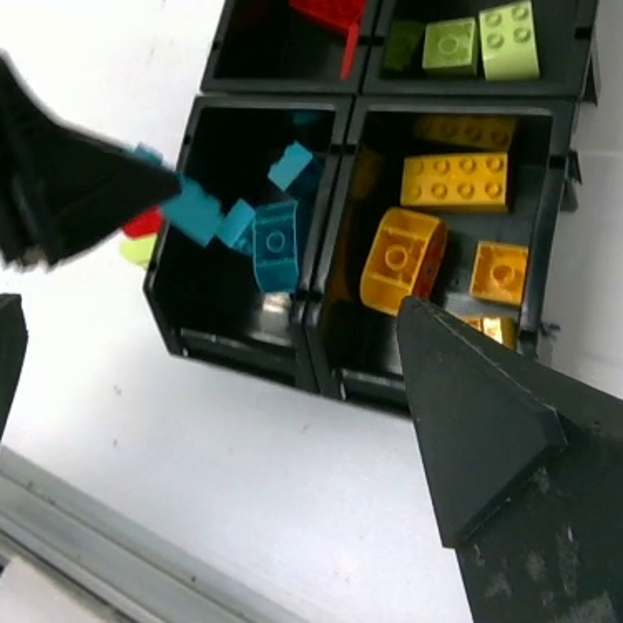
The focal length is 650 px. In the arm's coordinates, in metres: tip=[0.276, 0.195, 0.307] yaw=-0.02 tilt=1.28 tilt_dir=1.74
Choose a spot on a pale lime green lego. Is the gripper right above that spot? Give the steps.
Pale lime green lego: pixel (509, 34)
Going straight down, the gripper lands at: (484, 408)
Gap right in the picture ~ 0.050 m
Gap up in the picture ~ 0.225 m
Picture right, in the arm's axes = (cos(yaw), sin(yaw)) = (cos(-0.02), sin(-0.02)) = (1.000, -0.020)
Picture up, in the arm's axes = (-sin(yaw), cos(yaw)) = (0.020, 1.000)
Move = gap right * picture right + gap up * picture up = 0.050 * (1.000, -0.020) + 0.225 * (0.020, 1.000) = (0.055, 0.224) m
Target = tip + move = (0.276, 0.195) + (0.055, 0.224) = (0.331, 0.419) m
Distance to move = sqrt(0.055**2 + 0.224**2) = 0.231 m
Lined up (within 0.02 m)? 0.231 >= 0.02, so no
